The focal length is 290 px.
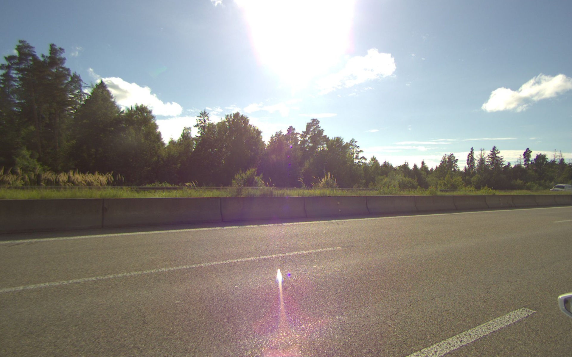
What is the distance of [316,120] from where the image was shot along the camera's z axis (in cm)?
7904

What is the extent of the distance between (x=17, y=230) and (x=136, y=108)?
54.8 m

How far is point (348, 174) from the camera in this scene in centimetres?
7671

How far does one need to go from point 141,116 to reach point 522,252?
201 feet

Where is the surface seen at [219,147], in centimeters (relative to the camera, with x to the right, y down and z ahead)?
(-1480, -688, 6352)

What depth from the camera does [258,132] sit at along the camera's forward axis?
66.7 meters

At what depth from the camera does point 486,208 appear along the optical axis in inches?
672

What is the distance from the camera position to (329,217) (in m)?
11.5

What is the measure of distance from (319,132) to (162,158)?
39752mm

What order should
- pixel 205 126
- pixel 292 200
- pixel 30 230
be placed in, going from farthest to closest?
pixel 205 126 > pixel 292 200 > pixel 30 230

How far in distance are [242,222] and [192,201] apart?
1886mm

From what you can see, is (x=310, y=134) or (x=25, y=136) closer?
(x=25, y=136)

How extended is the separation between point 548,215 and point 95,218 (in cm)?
1890

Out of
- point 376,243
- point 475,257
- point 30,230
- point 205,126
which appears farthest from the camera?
point 205,126

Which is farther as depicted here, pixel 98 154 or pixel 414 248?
pixel 98 154

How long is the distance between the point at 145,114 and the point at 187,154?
10.4m

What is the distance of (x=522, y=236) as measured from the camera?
8.25m

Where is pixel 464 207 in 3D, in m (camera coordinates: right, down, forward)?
(10.21, 1.51, 17.00)

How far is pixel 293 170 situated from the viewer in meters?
56.0

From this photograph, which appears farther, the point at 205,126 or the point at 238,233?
the point at 205,126

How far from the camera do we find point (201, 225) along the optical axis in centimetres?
875

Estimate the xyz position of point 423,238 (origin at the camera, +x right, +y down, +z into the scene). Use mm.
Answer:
(3517, 1448, 7621)

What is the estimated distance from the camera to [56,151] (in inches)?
2155
